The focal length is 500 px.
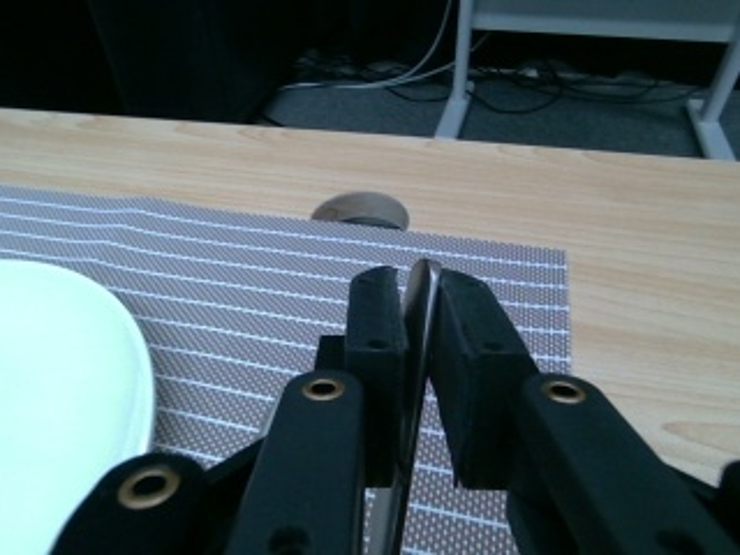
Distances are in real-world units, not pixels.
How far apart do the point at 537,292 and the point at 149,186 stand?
0.720 ft

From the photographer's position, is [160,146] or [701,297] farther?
[160,146]

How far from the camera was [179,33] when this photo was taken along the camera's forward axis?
4.176 ft

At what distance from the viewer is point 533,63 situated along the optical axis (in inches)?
69.03

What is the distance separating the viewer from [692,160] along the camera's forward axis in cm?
27.6

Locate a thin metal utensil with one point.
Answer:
(422,276)

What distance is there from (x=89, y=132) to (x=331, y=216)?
200mm

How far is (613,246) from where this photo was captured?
0.231 m

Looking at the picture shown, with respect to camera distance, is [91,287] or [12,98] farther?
[12,98]

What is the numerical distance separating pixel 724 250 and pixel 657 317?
59 millimetres

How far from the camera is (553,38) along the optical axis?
1708 mm

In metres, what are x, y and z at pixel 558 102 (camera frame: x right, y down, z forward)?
(0.603, -0.559, 1.602)

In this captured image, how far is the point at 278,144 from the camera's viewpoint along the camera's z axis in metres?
0.313

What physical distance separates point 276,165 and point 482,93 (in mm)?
1539

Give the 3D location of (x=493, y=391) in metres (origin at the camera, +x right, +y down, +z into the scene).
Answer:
(0.018, 0.017, 0.074)

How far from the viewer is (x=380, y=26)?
1757mm

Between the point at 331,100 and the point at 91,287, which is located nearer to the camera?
the point at 91,287

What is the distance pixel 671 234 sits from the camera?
0.235m
